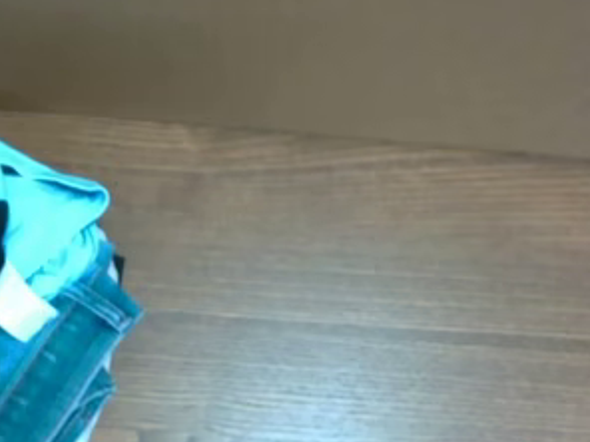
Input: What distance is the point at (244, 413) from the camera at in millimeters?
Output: 463
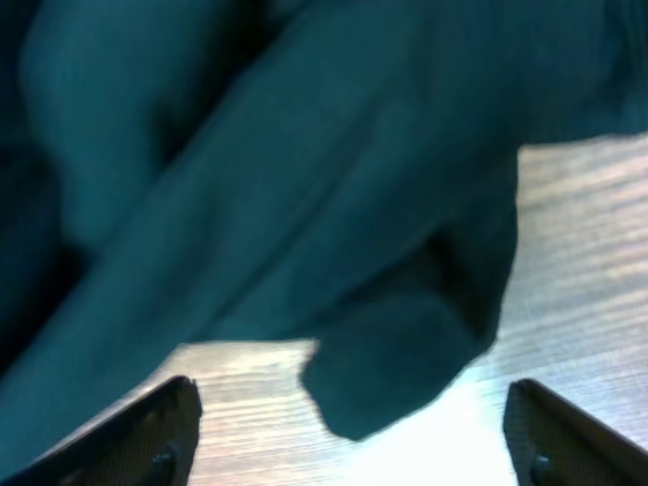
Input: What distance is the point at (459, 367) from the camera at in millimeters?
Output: 184
